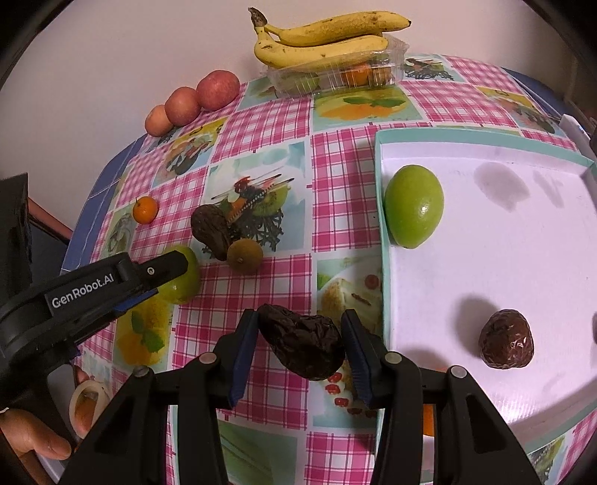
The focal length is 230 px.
Prompt: For moving the tray located at (438, 292) to the green fruit located at (413, 199), state the direction in the image: up or down.
1: down
2: up
Response: 2

Prompt: With an aperture of 63 millimetres, is the gripper too narrow for the small brown fruit located at (245, 253)?
1: Yes
2: No
Response: 2

Prompt: The green fruit located at (413, 199) doesn't move. Which way, right or left, does the small brown fruit located at (245, 253) need to travel in the image to reach it?
1: left
2: right
Response: 2

Prompt: Locate the tray located at (438, 292) first; is the small brown fruit located at (245, 253) on its left or right side in the image?
1: right
2: left
Response: 2

